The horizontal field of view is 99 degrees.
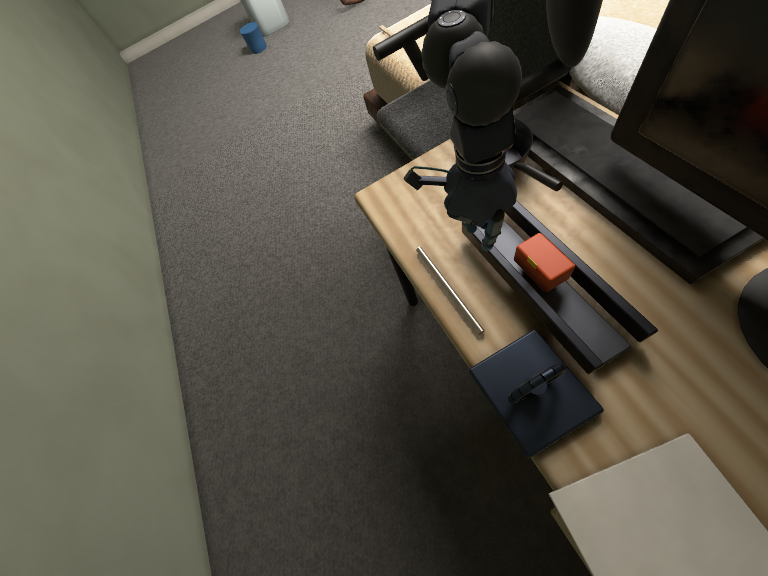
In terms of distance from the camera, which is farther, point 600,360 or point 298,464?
point 298,464

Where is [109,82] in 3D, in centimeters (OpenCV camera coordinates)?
(-251.4, -188.2, 297.5)

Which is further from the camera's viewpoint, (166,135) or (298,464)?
(166,135)

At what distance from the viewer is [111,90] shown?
9.573 ft

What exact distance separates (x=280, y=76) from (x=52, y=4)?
6.571 feet

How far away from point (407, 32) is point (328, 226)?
101.1 cm

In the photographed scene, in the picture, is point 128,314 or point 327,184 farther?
point 327,184

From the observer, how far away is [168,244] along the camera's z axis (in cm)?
217.9

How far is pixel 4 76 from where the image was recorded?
67.79 inches

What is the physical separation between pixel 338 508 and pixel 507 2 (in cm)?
192.5

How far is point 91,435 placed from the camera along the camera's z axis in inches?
44.49

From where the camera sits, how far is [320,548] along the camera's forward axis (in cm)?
121.4

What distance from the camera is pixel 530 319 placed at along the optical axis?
2.235 ft

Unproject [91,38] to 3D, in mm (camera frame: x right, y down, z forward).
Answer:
(-2845, -2427, 3160)

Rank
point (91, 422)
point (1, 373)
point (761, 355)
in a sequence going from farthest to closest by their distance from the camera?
point (91, 422) → point (1, 373) → point (761, 355)

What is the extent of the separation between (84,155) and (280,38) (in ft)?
7.048

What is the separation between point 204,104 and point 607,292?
11.454 feet

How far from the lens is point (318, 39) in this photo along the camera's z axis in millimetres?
2968

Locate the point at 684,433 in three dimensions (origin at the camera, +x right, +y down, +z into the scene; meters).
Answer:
(0.500, 0.242, 0.540)

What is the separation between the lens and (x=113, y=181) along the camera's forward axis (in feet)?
7.008

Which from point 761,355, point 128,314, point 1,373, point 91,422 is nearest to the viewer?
point 761,355

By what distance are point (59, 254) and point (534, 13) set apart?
2071 millimetres

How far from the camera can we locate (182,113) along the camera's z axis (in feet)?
9.629
